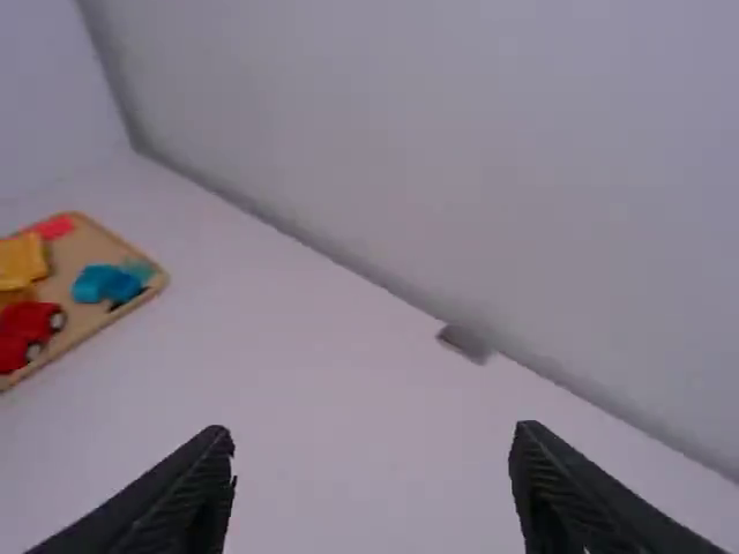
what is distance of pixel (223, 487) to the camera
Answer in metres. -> 0.090 metres
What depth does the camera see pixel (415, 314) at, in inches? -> 22.6 inches
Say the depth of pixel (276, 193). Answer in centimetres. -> 69.2 centimetres
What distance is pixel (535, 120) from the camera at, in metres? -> 0.388 metres
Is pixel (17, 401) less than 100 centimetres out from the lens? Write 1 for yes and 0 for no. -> 1
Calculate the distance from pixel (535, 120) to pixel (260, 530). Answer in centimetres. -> 42.4 centimetres
